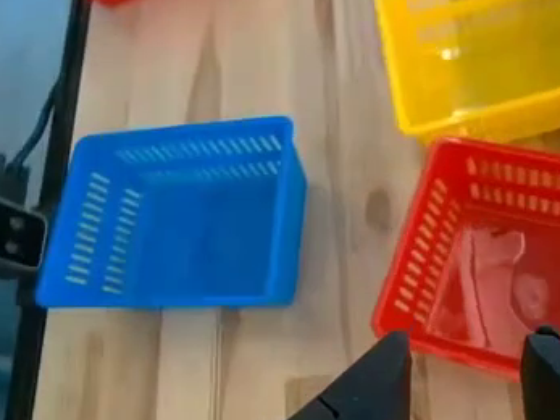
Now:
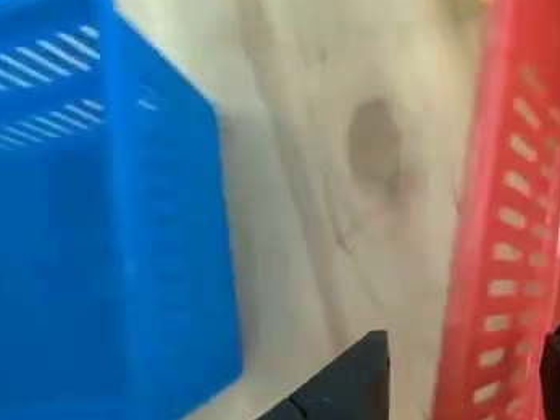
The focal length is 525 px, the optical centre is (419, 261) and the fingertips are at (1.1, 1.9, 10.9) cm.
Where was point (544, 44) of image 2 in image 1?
[447, 174]
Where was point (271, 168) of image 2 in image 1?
[327, 211]
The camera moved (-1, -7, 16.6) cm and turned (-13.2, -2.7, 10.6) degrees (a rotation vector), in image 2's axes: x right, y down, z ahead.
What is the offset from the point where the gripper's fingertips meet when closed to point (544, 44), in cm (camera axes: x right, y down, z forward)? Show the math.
Same point in image 1: (447, 174)
Lens distortion: small
Corrected for the turn = (447, 174) rotated by (13.2, 2.7, -10.6) degrees = (445, 36)
Parallax in x = 445 - 544 = -99 px
Pixels from centre = 445 - 419 = 26 px
Depth = (focal length * move right - pixels from centre * move ahead) / parallax = (525 * (-1) - 26 * 16.6) / (-99) = (-525 - 431.6) / (-99) = -956.6 / (-99) = 9.7 cm
Right of the camera = (x - centre x) * depth / focal length = (544 - 419) * 9.7 / 525 = 2.3 cm
Down from the camera = (y - centre y) * depth / focal length = (44 - 261) * 9.7 / 525 = -4.0 cm
Offset = (right, down, depth) - fingertips = (2.3, -4.0, 9.7) - (1.1, 1.9, 10.9) = (1.2, -5.9, -1.2) cm
Between the fingers? no
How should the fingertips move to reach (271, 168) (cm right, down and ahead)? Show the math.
Same point in image 1: (327, 211)
Lens distortion: small
Corrected for the turn = (327, 211) rotated by (13.2, 2.7, -10.6) degrees = (329, 102)
Parallax in y = 102 - 168 = -66 px
Pixels from centre = 102 - 261 = -159 px
Depth = (focal length * move down - pixels from centre * move ahead) / parallax = (525 * (-7) - (-159) * 16.6) / (-66) = (-3675 - (-2639.4)) / (-66) = -1035.6 / (-66) = 15.7 cm
Right of the camera = (x - centre x) * depth / focal length = (271 - 419) * 15.7 / 525 = -4.4 cm
Down from the camera = (y - centre y) * depth / focal length = (168 - 261) * 15.7 / 525 = -2.8 cm
Offset = (right, down, depth) - fingertips = (-4.4, -2.8, 15.7) - (1.1, 1.9, 10.9) = (-5.5, -4.7, 4.8) cm
Between the fingers? no
